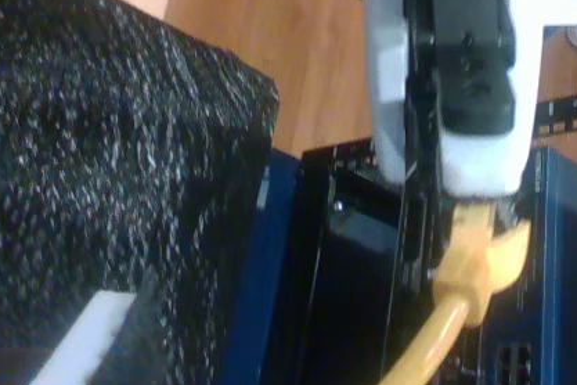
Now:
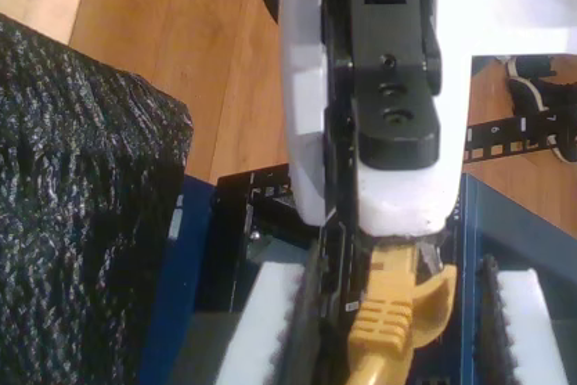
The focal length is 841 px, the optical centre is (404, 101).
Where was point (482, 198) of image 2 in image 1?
[562, 171]
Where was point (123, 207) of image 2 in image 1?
[216, 174]
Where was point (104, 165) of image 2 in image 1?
[198, 134]
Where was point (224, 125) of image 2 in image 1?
[304, 109]
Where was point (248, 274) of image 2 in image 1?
[331, 244]
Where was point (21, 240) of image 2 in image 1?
[121, 202]
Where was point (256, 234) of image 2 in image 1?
[339, 205]
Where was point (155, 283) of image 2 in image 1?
[245, 248]
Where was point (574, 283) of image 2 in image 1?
out of view
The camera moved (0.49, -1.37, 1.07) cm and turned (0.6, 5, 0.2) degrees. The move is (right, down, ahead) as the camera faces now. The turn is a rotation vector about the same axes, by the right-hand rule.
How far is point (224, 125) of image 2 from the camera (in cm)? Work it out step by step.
Match in image 1: (304, 109)
Lens distortion: small
Corrected for the turn = (304, 109) rotated by (-0.6, -5, -0.2) degrees = (229, 118)
Disparity in y = 118 − 125 = -7 px, too small to triangulate
Estimated depth ≈ 193.9 cm
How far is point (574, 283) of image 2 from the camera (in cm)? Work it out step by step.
Match in image 1: out of view, so can't triangulate
Estimated depth ≈ 72.4 cm
